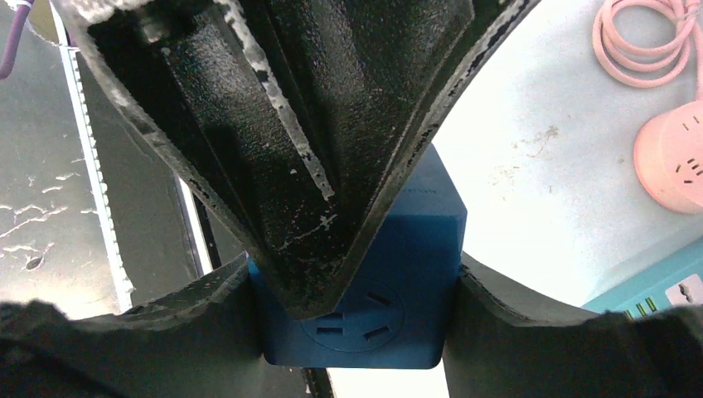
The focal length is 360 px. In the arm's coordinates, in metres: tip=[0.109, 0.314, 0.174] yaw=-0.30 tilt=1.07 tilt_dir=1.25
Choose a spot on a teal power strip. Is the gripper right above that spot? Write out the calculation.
Teal power strip: pixel (665, 286)
Spot straight below the gripper: (352, 242)
Error right in the image: about 0.258 m
Error up in the image: about -0.030 m
Image right, in the arm's axes = (cos(yaw), sin(yaw)) = (cos(-0.30), sin(-0.30)) = (0.955, -0.296)
Image up, in the arm's axes = (-sin(yaw), cos(yaw)) = (0.296, 0.955)
Move = error right * image right + error up * image up = 0.258 * (0.955, -0.296) + (-0.030) * (0.296, 0.955) = (0.238, -0.105) m
Goal = tip + move = (0.109, 0.314) + (0.238, -0.105) = (0.347, 0.209) m
Length of the move = sqrt(0.238^2 + (-0.105)^2) = 0.260 m
Lined up (within 0.02 m)? 0.260 >= 0.02, so no
